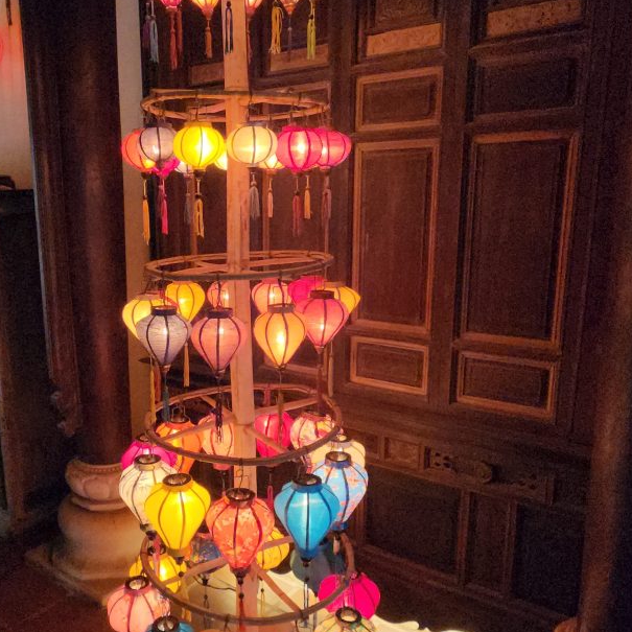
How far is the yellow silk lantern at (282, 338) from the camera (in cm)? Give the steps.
Opposite edges: (280, 308), (279, 368)
True size ≈ 24.3 cm
Size in pixels = √((280 − 279)² + (368 − 308)²) = 60 px
Focal length ≈ 560 px
Depth = focal length × true size ÷ size in pixels = 560 × 24.3 ÷ 60 = 226.8 cm
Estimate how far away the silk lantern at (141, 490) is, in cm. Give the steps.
Opposite edges: (160, 456), (130, 513)
True size ≈ 28.5 cm
Size in pixels = √((160 − 130)² + (513 − 456)²) = 64 px
Depth = focal length × true size ÷ size in pixels = 560 × 28.5 ÷ 64 = 249.4 cm
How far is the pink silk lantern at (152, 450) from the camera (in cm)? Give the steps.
Opposite edges: (120, 459), (177, 456)
True size ≈ 26.9 cm
Size in pixels = √((177 − 120)² + (459 − 456)²) = 57 px
Depth = focal length × true size ÷ size in pixels = 560 × 26.9 ÷ 57 = 264.3 cm
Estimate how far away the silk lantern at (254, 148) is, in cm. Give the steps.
Opposite edges: (226, 145), (277, 145)
True size ≈ 19.4 cm
Size in pixels = 277 − 226 = 51 px
Depth = focal length × true size ÷ size in pixels = 560 × 19.4 ÷ 51 = 213.0 cm
